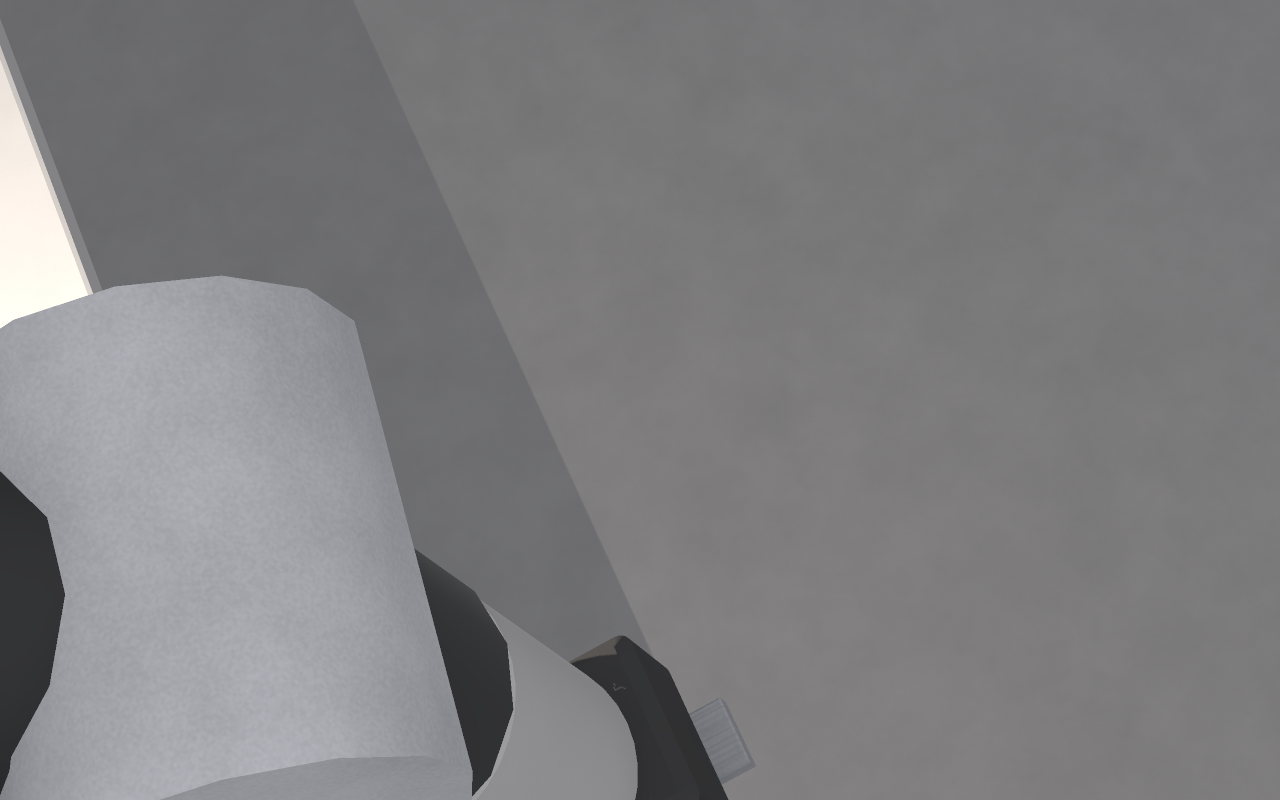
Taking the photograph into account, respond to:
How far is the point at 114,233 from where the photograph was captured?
181.2cm

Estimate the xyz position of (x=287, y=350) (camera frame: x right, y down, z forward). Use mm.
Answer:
(-56, -8, 357)

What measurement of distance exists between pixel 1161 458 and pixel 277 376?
1348 millimetres

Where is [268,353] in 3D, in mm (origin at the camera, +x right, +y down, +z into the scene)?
(-58, -7, 354)

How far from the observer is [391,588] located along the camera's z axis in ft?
1.15

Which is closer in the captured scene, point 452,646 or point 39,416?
point 39,416

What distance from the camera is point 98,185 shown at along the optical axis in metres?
1.83

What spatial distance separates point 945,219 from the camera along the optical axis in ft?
5.64

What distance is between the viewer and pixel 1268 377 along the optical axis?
1.64 metres

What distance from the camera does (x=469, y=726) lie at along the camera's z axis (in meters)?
0.40

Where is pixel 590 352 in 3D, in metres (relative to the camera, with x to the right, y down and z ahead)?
(-0.038, -0.036, 1.719)

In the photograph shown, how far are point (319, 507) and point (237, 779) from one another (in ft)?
0.15

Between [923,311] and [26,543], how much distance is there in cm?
139.8

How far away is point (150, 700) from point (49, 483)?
39 mm

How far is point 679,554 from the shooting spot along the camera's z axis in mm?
1651

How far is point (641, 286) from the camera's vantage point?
1.73m

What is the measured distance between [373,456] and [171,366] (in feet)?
0.12

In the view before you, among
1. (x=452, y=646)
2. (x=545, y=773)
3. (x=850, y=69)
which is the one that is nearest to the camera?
(x=452, y=646)

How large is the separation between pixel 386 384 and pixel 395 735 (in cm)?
140.8

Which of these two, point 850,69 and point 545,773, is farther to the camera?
point 850,69

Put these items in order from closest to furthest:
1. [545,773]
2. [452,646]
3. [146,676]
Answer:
[146,676], [452,646], [545,773]

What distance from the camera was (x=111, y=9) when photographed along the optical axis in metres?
1.89

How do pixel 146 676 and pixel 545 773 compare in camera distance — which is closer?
pixel 146 676
